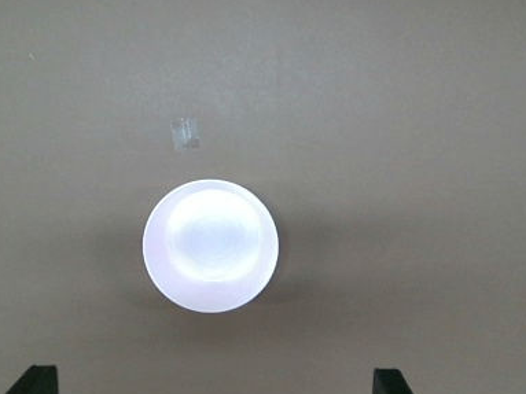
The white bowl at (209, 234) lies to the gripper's left.
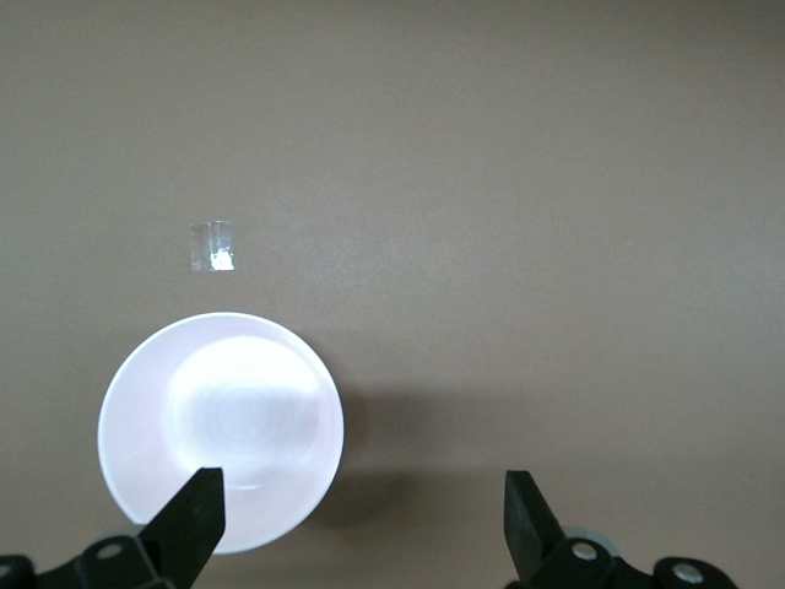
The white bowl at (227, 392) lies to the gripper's left.
